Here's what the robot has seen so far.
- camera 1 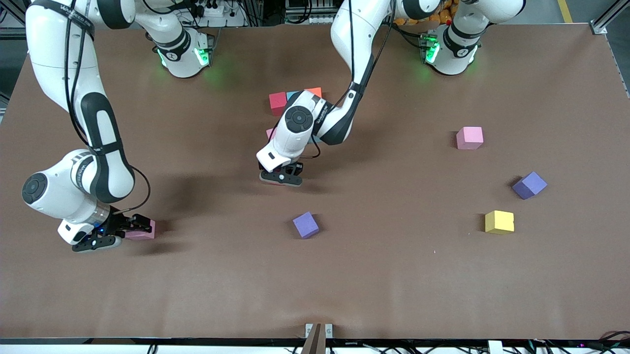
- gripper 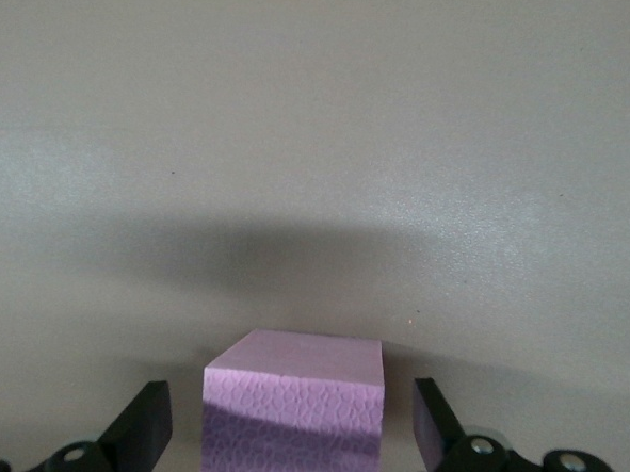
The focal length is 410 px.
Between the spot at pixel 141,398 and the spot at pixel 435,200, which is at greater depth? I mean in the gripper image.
The spot at pixel 435,200.

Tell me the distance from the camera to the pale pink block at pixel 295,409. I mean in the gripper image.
Approximately 135 mm.

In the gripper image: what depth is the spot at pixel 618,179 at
Approximately 178 mm.

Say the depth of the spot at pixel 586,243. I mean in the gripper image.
Approximately 180 mm.

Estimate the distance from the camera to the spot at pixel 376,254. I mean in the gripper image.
Approximately 191 mm.

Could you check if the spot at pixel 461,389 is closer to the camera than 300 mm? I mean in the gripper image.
Yes.

